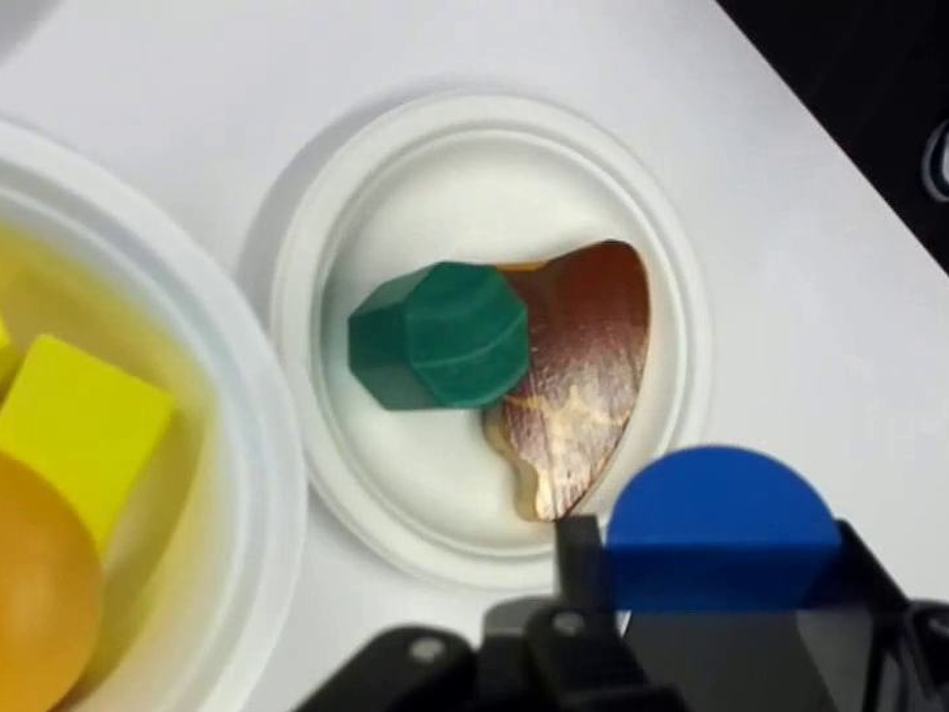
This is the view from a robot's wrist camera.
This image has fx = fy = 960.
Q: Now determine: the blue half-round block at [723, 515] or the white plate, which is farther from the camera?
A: the white plate
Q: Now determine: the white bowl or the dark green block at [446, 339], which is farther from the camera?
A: the dark green block
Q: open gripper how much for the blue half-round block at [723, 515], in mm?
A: 39 millimetres
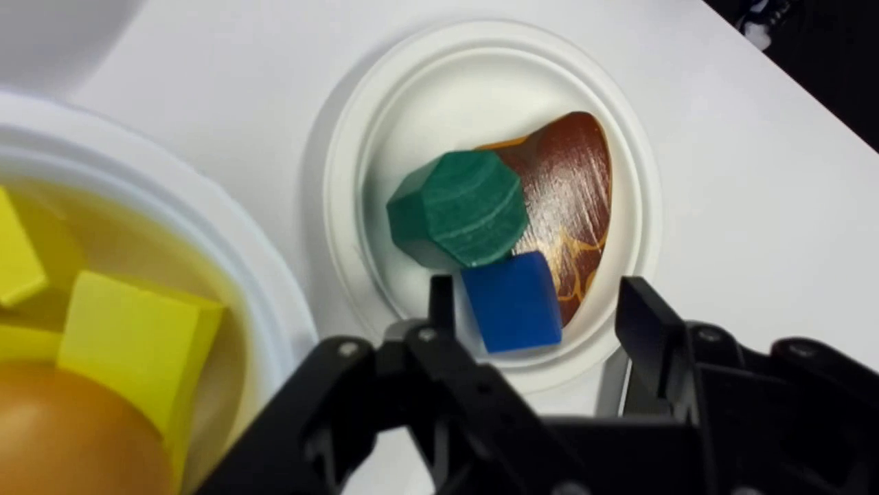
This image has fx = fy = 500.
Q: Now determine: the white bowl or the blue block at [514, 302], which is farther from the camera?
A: the blue block
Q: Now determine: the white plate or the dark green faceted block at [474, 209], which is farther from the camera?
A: the white plate
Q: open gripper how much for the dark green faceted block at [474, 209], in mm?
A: 52 millimetres
